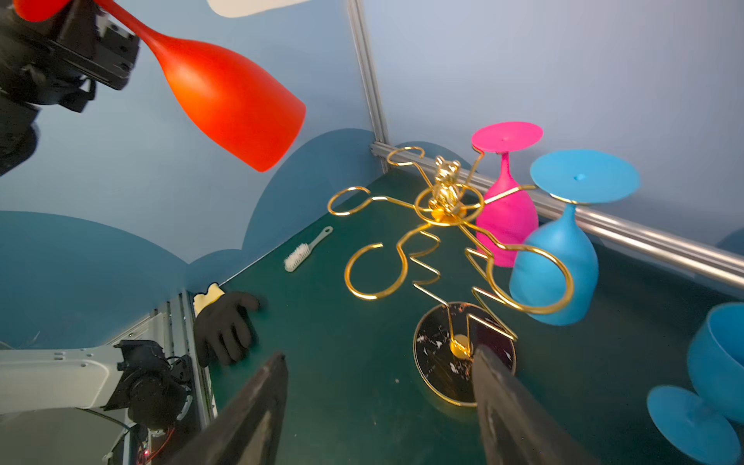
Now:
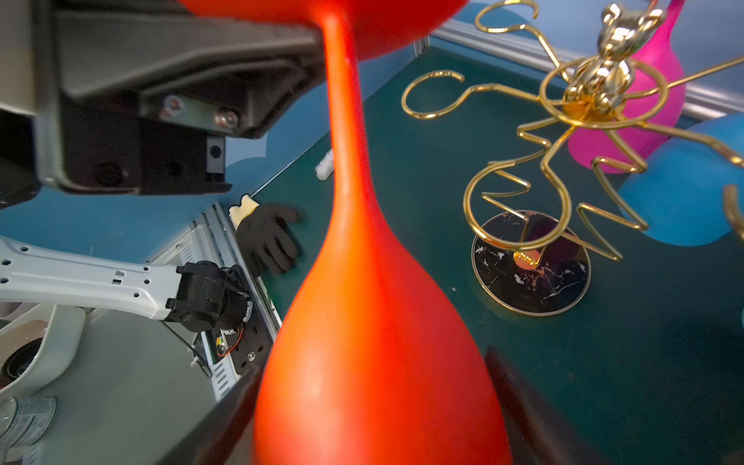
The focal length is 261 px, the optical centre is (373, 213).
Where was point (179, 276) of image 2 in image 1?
[119, 350]
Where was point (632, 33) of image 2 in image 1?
[448, 172]
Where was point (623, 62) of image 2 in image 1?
[451, 187]
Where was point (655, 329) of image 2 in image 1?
[577, 421]
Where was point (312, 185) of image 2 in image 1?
[279, 276]
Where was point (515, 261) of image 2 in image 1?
[451, 350]
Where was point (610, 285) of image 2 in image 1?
[535, 374]
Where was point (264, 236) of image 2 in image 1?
[221, 324]
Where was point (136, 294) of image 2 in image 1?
[69, 373]
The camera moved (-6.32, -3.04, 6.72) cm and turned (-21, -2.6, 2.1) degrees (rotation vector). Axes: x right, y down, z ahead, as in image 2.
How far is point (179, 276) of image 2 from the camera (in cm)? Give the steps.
In image 1: (119, 350)
Lens distortion: small, but non-square pixels can throw off triangulation
Depth by eye ≈ 38.2 cm
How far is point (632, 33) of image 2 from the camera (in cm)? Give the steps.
In image 1: (448, 172)
Lens distortion: small, but non-square pixels can throw off triangulation
Depth by eye ≈ 14.0 cm
